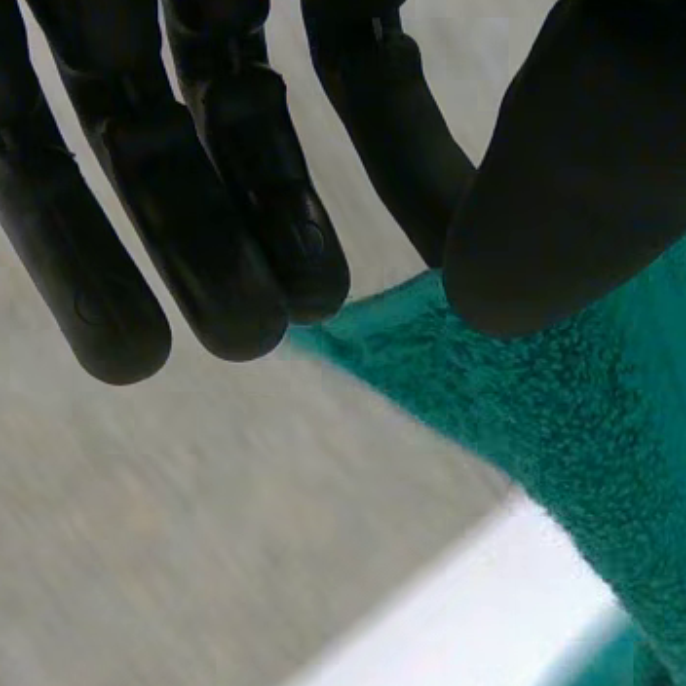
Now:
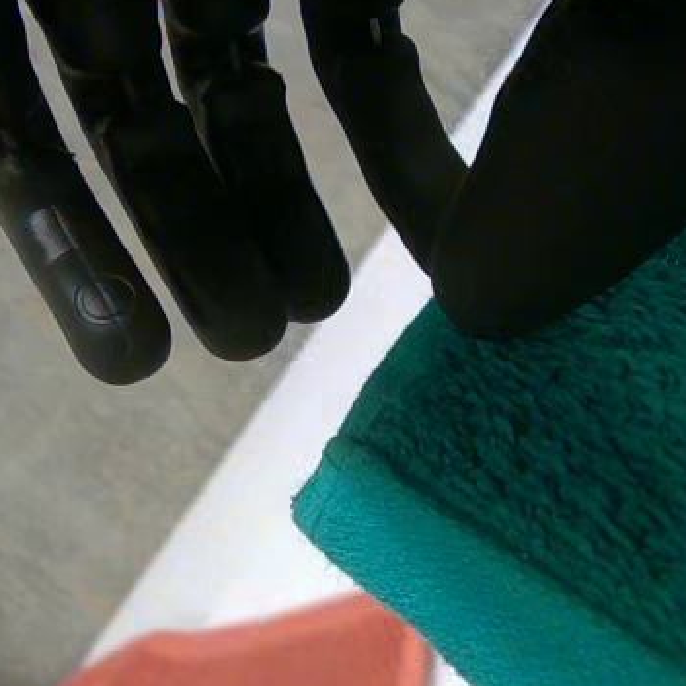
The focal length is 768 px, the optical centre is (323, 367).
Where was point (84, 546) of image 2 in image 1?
out of view
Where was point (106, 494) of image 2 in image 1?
out of view
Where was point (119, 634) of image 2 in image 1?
out of view
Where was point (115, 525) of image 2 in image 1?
out of view
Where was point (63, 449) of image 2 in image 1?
out of view
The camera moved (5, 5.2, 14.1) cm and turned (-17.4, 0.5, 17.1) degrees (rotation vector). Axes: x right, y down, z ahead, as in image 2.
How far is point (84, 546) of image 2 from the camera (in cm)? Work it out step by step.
Same point in image 1: out of view, so can't triangulate
Depth ≈ 56.9 cm
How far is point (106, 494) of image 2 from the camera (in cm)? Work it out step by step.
Same point in image 1: out of view, so can't triangulate
Depth ≈ 56.5 cm
